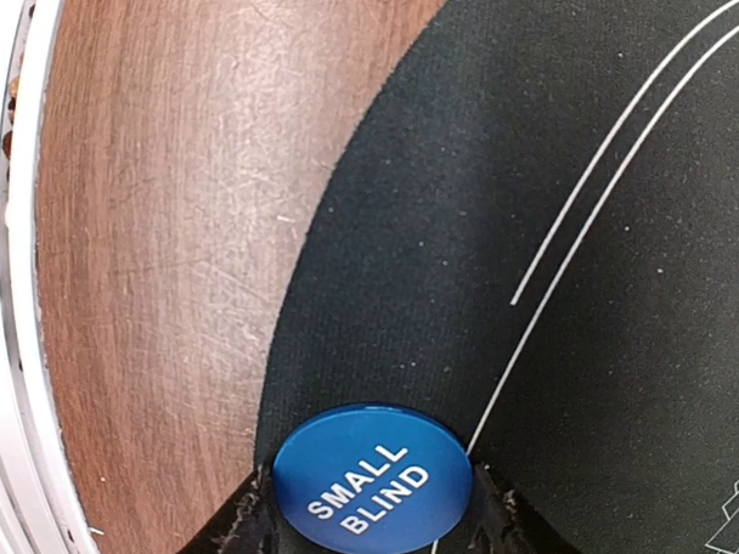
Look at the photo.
The distance between the lens and the surface at x=102, y=203 is nine centimetres.
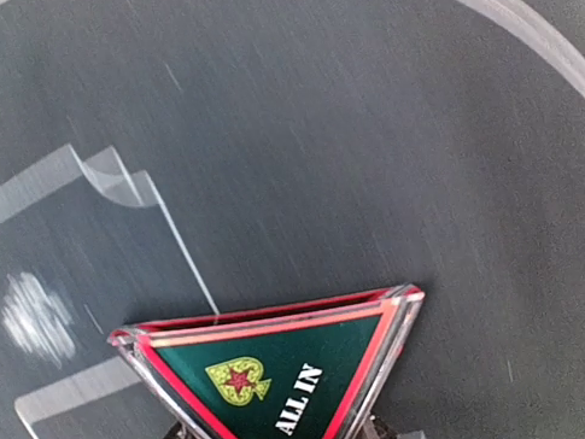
The distance between the lens and the surface at x=581, y=326 is ten centimetres.
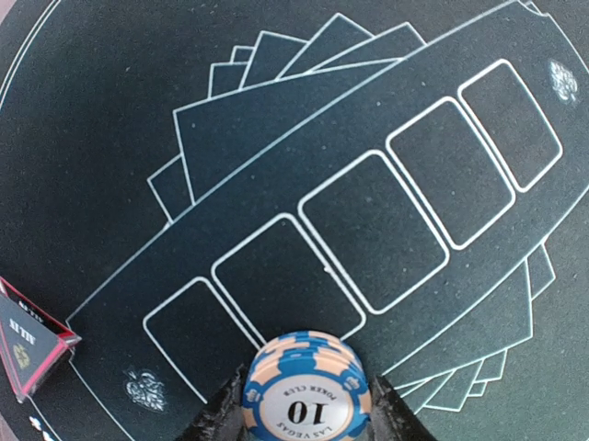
The distance between the lens and the surface at x=334, y=123 is ten centimetres.
